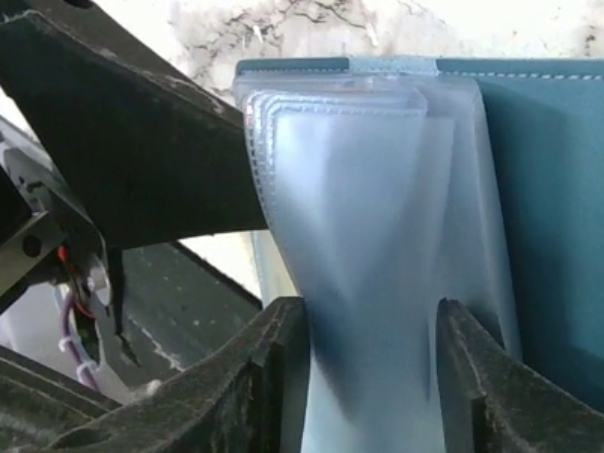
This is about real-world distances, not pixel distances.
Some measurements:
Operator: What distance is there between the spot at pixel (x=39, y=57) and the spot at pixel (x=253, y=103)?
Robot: 2 inches.
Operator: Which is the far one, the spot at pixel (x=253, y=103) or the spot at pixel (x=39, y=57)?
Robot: The spot at pixel (x=39, y=57).
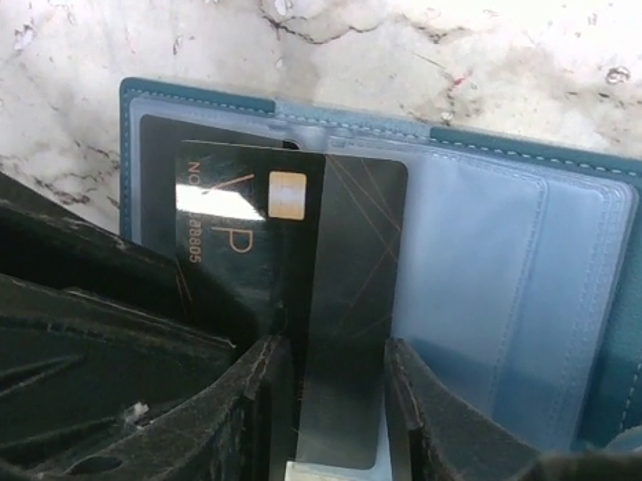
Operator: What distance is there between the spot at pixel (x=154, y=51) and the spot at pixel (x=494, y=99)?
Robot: 4 inches.
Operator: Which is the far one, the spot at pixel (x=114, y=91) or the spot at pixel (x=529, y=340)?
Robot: The spot at pixel (x=114, y=91).
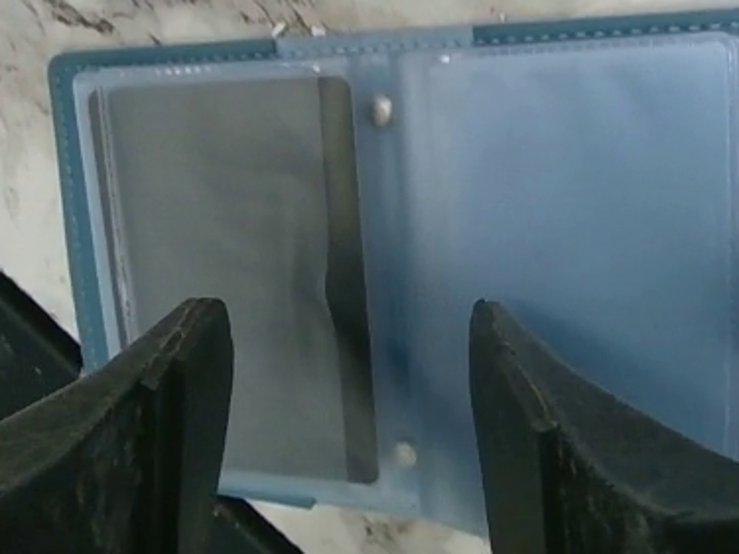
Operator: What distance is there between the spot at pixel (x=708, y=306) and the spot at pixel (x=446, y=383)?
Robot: 2 inches.
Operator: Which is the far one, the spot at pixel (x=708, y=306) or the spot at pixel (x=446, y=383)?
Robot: The spot at pixel (x=446, y=383).
